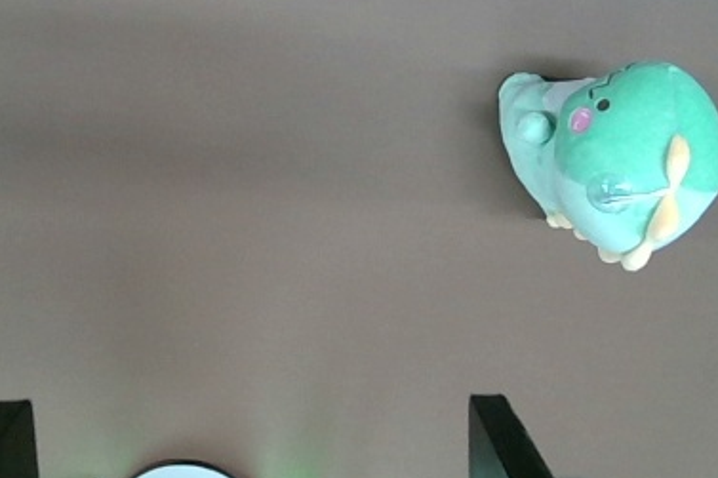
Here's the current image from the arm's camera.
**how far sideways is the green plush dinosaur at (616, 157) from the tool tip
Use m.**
0.203 meters right

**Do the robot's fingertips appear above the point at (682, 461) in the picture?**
yes

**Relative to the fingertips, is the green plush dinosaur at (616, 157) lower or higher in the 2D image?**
higher

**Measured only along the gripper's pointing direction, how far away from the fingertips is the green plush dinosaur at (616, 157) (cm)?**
about 28.2 centimeters

